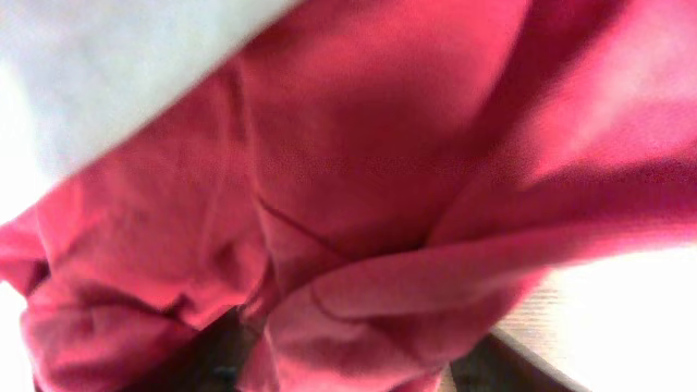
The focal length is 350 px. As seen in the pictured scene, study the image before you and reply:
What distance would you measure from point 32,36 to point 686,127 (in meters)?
0.179

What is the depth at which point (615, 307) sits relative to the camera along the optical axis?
3.63 inches

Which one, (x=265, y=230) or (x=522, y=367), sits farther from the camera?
(x=265, y=230)

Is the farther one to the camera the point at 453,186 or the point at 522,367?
the point at 453,186

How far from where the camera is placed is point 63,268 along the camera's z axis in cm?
13.2

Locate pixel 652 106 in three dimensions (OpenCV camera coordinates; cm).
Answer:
(6.5, -1.9, 7.4)

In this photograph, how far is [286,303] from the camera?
11.0 centimetres

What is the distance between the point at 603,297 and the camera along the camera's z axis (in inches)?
3.64

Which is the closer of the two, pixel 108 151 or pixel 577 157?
pixel 577 157

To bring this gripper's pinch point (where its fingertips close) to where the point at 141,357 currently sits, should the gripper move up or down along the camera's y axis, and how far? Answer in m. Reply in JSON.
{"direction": "down", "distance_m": 0.024}

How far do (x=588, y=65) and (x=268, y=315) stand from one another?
10.9 cm

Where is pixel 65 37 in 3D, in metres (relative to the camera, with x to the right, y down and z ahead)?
(-0.087, -0.049, 0.109)

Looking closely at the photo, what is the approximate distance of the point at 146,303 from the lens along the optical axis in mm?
130

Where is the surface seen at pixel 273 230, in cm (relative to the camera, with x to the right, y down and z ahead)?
(-2.2, 1.1, 10.7)

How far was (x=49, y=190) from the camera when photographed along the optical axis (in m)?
0.128

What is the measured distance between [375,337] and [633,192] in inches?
2.85

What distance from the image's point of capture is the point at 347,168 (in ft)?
0.319

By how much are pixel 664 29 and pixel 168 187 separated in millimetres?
134

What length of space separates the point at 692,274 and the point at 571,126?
4.8cm

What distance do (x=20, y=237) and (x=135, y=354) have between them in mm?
69

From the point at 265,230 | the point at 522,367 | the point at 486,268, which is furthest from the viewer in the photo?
the point at 265,230

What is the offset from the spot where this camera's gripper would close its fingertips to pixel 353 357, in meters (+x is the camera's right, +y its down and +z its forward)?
(0.003, 0.012, 0.007)

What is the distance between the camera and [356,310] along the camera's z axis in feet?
0.323

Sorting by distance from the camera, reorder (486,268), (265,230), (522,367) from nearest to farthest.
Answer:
1. (522,367)
2. (486,268)
3. (265,230)

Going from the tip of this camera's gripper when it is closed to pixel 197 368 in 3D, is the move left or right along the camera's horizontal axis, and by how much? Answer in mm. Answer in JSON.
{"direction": "left", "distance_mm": 26}

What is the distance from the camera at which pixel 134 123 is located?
11.3 centimetres

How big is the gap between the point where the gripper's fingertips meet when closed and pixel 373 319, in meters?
0.009
